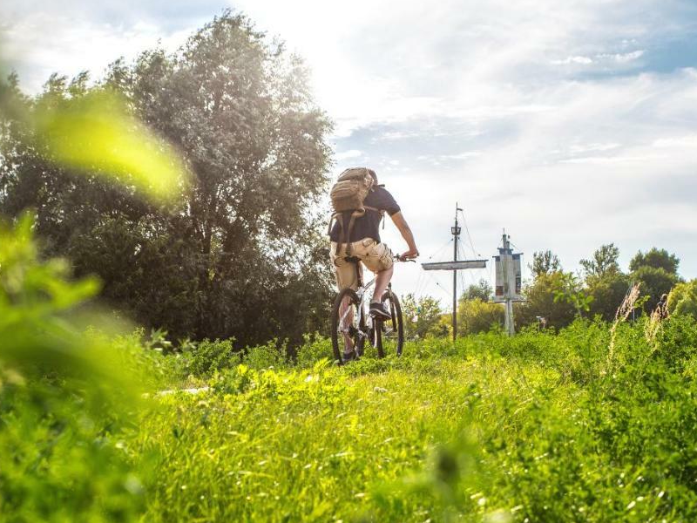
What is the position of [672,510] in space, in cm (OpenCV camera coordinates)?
(130, 100, 296)

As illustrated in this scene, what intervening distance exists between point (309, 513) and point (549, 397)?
8.44 ft

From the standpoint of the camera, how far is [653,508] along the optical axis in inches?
114

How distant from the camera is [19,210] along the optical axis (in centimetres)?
2151

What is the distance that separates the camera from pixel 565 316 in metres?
66.5

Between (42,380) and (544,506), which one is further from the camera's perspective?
(544,506)

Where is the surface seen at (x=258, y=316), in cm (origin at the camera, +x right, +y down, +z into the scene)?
(-266, 164, 2198)

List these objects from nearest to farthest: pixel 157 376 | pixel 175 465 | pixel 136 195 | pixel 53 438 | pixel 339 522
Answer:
1. pixel 53 438
2. pixel 339 522
3. pixel 175 465
4. pixel 157 376
5. pixel 136 195

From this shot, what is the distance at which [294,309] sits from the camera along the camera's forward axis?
2204 cm

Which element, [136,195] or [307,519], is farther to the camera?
[136,195]

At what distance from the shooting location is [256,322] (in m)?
22.0

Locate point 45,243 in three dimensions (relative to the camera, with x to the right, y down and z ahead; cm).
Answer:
(-786, -45, 1949)

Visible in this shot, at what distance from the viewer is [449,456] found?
130 centimetres

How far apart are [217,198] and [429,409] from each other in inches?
719

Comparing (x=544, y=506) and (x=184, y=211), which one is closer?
(x=544, y=506)

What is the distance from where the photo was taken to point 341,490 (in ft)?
9.58

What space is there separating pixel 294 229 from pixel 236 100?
418cm

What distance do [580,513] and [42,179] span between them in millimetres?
21540

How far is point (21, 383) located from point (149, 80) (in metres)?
21.7

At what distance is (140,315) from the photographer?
20.3 metres

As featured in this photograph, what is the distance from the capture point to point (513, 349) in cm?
996

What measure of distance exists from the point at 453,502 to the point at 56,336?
2.50ft

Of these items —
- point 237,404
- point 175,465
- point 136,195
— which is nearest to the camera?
point 175,465
